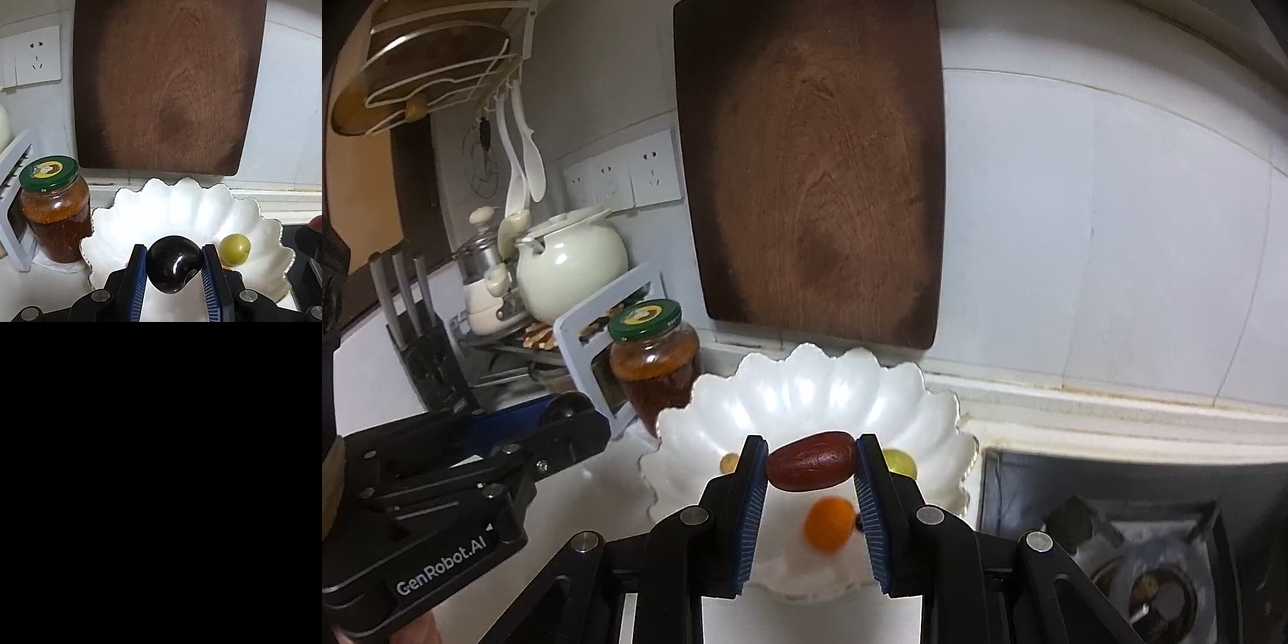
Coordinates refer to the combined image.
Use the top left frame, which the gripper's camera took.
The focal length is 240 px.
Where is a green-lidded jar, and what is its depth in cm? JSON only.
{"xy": [56, 209], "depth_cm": 27.3}
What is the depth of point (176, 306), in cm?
28.5
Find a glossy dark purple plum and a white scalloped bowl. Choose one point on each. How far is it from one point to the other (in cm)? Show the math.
Glossy dark purple plum: pixel (174, 268), depth ≈ 10.7 cm
White scalloped bowl: pixel (269, 236), depth ≈ 34.3 cm
Gap in the image plane ≈ 15.3 cm
Depth gap = 34.3 − 10.7 = 23.6 cm
Straight-line distance = √(gap in the image plane² + depth gap²) = √(15.3² + 23.6²) = 28.1 cm
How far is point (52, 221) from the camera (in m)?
0.27
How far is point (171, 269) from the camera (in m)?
0.11
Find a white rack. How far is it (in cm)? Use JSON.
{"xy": [5, 198], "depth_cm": 25.3}
